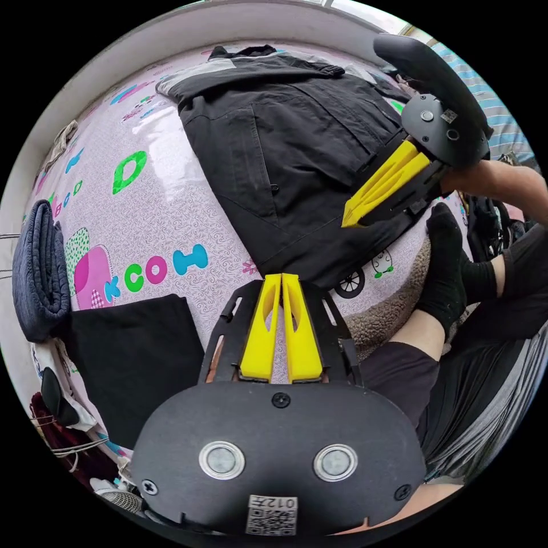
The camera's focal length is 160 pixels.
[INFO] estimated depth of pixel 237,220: 19.0 centimetres
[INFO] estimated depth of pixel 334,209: 21.2 centimetres
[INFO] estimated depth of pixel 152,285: 18.1 centimetres
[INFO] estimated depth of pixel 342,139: 21.8 centimetres
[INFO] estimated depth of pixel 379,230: 21.3 centimetres
